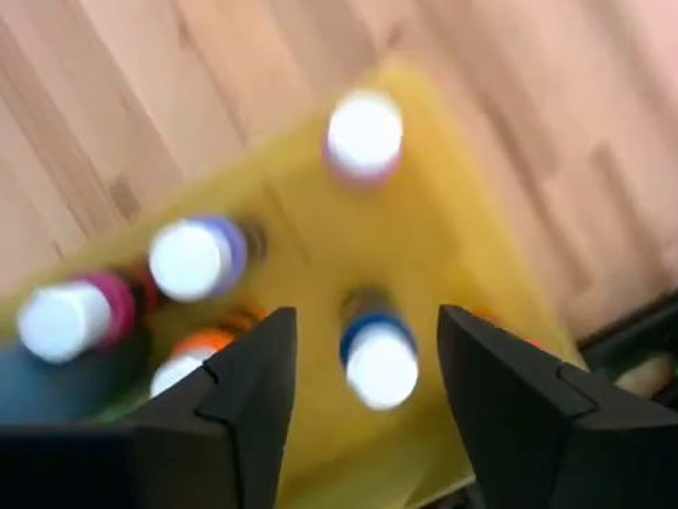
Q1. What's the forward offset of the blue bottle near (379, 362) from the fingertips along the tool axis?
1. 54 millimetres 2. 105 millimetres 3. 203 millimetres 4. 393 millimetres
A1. 1

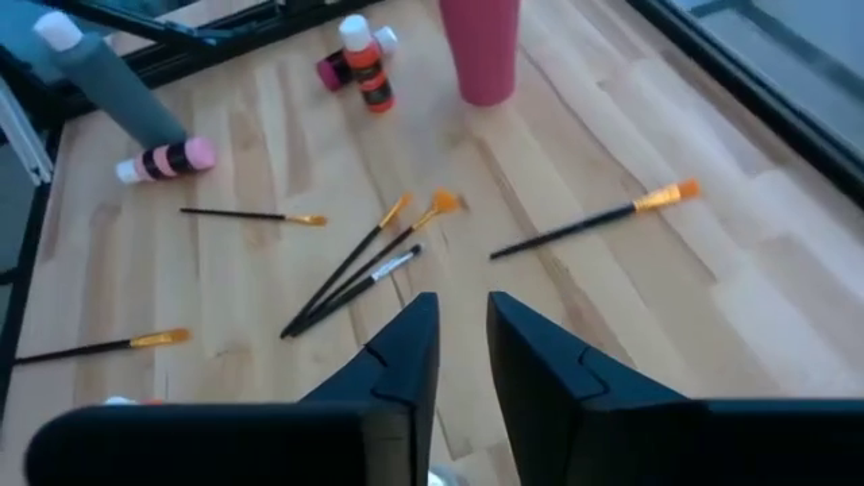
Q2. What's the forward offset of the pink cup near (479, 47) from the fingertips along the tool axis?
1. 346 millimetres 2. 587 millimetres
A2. 1

